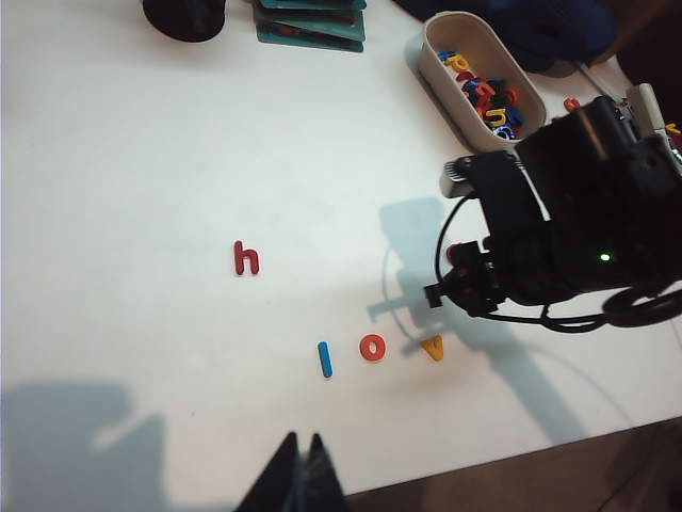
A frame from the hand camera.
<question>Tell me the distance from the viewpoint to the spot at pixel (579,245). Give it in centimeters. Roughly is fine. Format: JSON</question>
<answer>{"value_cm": 30}</answer>
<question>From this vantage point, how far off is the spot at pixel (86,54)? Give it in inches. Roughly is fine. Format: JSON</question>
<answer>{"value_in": 19}</answer>
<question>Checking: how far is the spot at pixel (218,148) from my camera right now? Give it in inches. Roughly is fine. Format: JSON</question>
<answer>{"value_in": 19}</answer>
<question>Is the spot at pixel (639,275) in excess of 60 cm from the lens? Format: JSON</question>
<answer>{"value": false}</answer>
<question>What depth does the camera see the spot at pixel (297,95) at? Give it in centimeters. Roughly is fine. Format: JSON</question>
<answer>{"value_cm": 54}</answer>
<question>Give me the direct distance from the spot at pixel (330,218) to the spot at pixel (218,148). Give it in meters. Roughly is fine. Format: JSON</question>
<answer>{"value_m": 0.13}</answer>
